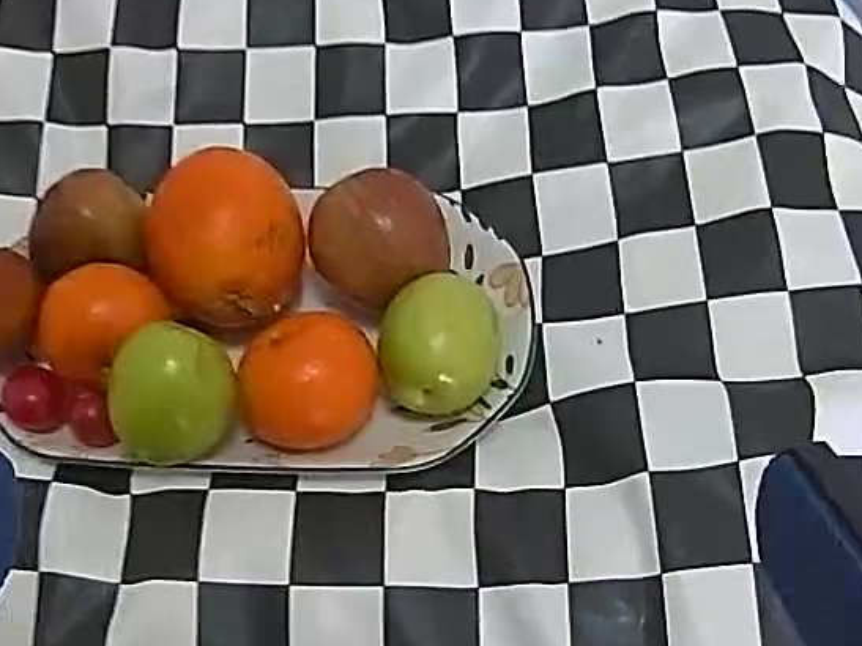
If the photo is cropped starting at the upper edge, would the brownish fruit @ (377, 222) be removed before the orange fruit @ (308, 378)? yes
If the small orange @ (96, 301) slid into the orange fruit @ (308, 378), which way would the orange fruit @ (308, 378) get knocked from the camera's view, left or right? right
Which edge of the image, right or left, should be trimmed inward to remove the green fruit @ (438, 330) while keeping the orange fruit @ (308, 378)? right
Rejecting the object shown lower in the frame, which of the brownish fruit @ (377, 222) or the orange fruit @ (308, 378) would be chosen? the brownish fruit
